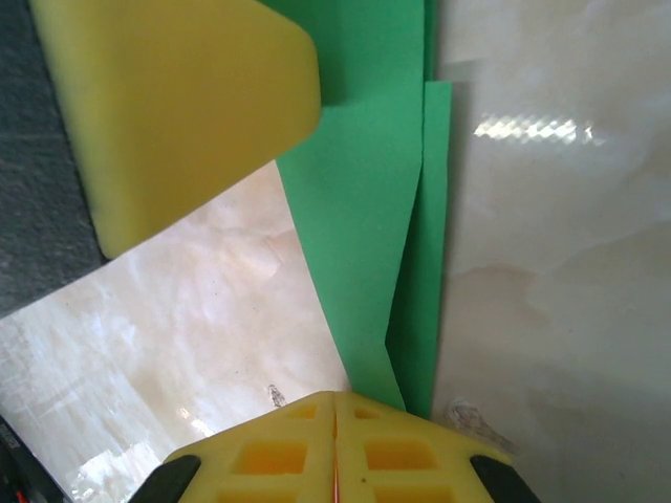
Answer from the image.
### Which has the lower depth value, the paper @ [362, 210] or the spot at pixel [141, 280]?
the paper @ [362, 210]

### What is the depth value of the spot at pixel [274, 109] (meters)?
0.06 meters

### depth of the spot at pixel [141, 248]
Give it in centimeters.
13 centimeters

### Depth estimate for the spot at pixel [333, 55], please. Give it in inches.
3 inches

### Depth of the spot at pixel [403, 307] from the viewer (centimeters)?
8 centimeters

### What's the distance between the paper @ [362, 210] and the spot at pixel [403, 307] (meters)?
0.02 meters

